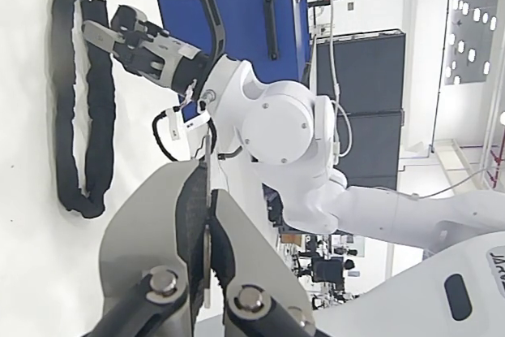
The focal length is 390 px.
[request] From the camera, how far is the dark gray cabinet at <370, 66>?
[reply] 358.3 centimeters.
